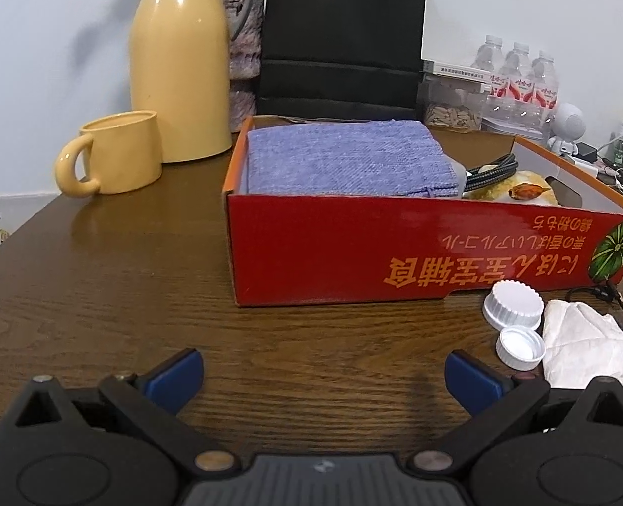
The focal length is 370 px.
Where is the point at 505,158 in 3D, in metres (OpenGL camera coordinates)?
(0.176, 0.088, -0.298)

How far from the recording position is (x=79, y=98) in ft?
2.15

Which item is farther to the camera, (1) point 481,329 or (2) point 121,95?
(2) point 121,95

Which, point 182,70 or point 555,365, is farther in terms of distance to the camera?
point 182,70

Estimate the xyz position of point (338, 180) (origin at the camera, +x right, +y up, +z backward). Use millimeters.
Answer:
(17, 47, -237)

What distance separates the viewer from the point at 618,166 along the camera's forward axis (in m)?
0.63

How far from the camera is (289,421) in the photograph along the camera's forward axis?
5.95 inches

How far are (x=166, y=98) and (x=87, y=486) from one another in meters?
0.45

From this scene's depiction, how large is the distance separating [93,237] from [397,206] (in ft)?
0.84

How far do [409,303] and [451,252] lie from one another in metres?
0.04

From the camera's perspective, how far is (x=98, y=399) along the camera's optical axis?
81mm

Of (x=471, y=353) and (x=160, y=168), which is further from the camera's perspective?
(x=160, y=168)

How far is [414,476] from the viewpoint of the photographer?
0.05 m

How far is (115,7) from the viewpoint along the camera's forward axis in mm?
561

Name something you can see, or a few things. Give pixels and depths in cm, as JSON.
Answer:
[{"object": "yellow thermos", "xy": [182, 54], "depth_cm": 38.7}, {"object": "black paper bag", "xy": [344, 30], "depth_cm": 50.7}, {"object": "yellow mug", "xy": [112, 151], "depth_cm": 34.2}, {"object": "caps", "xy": [514, 304], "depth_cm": 20.0}, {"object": "folded purple cloth", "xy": [350, 162], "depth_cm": 24.7}, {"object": "box", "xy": [424, 248], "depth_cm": 20.2}]

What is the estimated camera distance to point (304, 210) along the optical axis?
0.601 feet

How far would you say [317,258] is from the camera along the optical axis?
0.654ft

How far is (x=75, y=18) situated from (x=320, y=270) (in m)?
0.82
